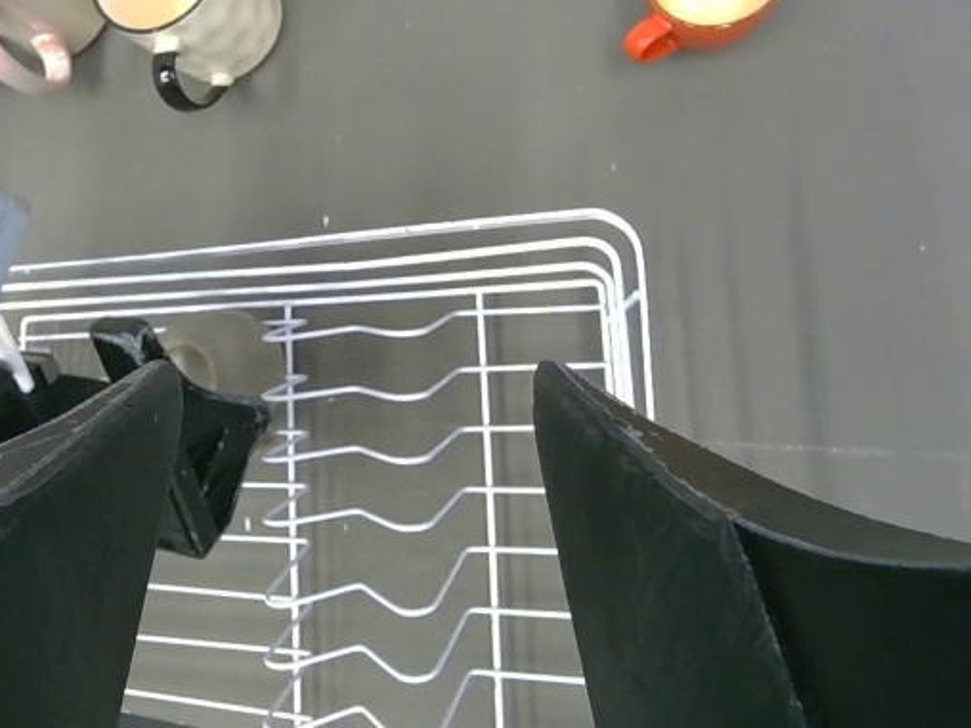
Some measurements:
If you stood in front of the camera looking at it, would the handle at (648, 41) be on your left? yes
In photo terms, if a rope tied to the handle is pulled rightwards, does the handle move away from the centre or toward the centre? away from the centre
